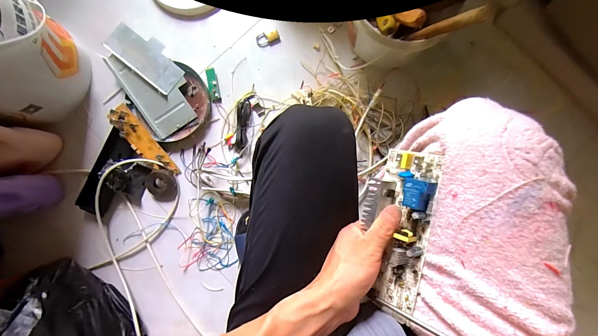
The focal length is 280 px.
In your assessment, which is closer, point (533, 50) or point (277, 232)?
point (277, 232)

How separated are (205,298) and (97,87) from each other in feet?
1.975

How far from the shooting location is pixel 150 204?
2.303 feet

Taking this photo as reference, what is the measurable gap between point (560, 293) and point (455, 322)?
0.095 metres

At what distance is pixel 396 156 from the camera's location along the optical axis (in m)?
0.338

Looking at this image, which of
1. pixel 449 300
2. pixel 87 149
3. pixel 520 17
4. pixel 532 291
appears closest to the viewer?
pixel 532 291

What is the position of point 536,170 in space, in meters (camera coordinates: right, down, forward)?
(0.219, 0.002, 0.260)

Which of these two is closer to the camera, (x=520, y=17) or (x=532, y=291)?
(x=532, y=291)

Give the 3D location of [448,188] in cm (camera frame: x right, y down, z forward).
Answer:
(14.9, 2.1, 28.1)

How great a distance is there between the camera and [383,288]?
0.341 m

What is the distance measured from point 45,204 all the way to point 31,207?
25 mm

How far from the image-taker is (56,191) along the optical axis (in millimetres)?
671

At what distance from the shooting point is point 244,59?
720 millimetres

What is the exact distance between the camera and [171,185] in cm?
68.3

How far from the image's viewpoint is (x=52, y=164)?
70.9 centimetres

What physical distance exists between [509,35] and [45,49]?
1.045 meters

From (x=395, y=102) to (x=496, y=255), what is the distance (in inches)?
19.10

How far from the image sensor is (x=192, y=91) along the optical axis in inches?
27.94

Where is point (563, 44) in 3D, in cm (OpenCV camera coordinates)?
(57.2, -26.6, 61.0)

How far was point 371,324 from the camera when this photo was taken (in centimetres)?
31.2

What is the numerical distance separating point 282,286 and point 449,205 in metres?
0.193

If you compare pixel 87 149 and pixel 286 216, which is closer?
pixel 286 216

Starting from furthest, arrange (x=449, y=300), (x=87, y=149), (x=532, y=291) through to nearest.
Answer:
(x=87, y=149), (x=449, y=300), (x=532, y=291)
